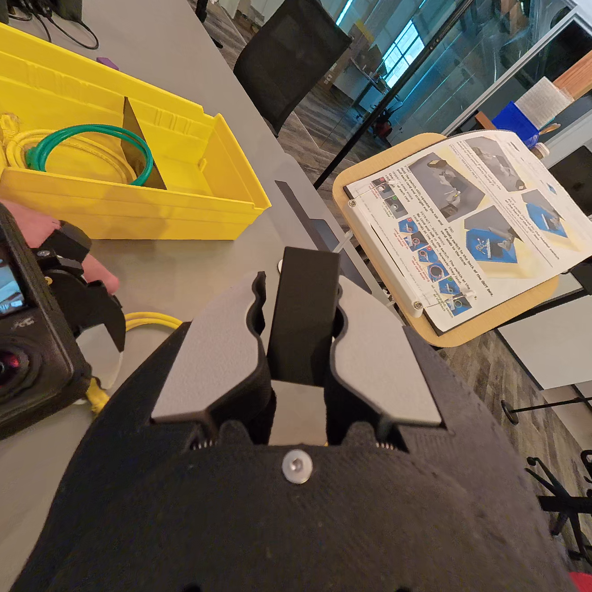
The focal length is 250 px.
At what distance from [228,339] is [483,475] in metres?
0.073

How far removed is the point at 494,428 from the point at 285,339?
0.068m

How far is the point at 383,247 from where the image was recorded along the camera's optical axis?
0.379 m

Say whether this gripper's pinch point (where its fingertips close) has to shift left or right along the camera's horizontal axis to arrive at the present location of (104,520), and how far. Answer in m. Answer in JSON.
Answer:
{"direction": "left", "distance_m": 0.033}

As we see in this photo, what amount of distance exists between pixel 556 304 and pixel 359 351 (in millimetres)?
2133

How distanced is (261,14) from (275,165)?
17.933 ft

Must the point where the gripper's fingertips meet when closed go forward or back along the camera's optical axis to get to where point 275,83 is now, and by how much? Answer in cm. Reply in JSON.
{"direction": "forward", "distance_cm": 96.4}

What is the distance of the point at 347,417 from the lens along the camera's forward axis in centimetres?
7.2

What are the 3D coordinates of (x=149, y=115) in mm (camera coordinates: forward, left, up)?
(377, 222, 273)

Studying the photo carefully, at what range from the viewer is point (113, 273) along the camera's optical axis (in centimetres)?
30.2

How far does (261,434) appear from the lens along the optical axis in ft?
1.006

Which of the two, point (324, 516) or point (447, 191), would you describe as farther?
point (447, 191)

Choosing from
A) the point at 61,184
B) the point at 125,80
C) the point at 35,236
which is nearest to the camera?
the point at 35,236

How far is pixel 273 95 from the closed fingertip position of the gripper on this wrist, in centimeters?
131.2

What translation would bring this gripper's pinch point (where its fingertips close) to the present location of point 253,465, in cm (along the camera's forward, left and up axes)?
(-9.4, 0.9, -4.4)

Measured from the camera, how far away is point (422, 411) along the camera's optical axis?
2.52 inches

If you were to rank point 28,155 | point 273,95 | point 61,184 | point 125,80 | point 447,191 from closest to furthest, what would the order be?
1. point 61,184
2. point 28,155
3. point 125,80
4. point 447,191
5. point 273,95

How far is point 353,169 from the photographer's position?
0.442m

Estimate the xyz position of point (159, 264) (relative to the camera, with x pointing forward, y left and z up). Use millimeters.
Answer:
(343, 189, 44)

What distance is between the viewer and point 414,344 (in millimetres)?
84

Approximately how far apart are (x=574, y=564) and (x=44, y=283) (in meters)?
3.606

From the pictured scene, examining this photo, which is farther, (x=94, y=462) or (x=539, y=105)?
(x=539, y=105)

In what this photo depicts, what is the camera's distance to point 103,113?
34.9 centimetres

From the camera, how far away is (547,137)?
2901 millimetres

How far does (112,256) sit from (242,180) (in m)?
0.225

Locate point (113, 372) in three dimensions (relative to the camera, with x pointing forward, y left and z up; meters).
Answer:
(0.220, 0.162, -0.067)

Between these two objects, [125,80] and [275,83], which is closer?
[125,80]
